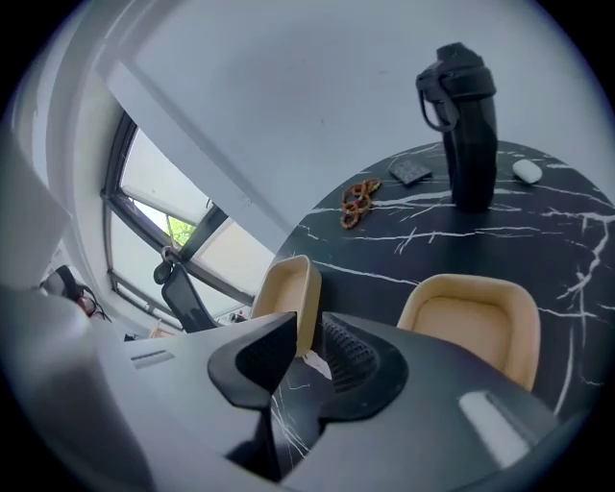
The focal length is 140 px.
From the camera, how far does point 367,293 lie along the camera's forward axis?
0.191 m

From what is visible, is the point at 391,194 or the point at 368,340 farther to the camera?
the point at 391,194

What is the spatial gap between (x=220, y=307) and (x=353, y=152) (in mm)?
1857

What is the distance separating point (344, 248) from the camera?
274 millimetres

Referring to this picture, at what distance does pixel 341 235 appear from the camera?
0.987 ft

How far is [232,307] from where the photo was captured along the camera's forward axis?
1.420 meters

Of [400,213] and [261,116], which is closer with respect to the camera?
[400,213]

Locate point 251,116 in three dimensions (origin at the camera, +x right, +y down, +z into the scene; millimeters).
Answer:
(-157, -351, 311)

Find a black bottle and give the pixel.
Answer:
(461, 124)

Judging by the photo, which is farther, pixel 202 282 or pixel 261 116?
pixel 202 282

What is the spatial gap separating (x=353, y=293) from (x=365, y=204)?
0.663 feet

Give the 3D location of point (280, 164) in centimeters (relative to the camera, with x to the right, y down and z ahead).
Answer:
(-8.5, -24.0, 40.6)

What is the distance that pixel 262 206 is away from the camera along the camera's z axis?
47.0 centimetres

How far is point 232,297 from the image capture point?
125.9 centimetres

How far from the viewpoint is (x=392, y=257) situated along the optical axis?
0.657ft

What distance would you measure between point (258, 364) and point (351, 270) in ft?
0.654

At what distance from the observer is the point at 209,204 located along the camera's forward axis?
103.8cm

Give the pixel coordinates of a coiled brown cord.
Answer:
(358, 205)

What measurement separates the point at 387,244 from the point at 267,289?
0.242 meters
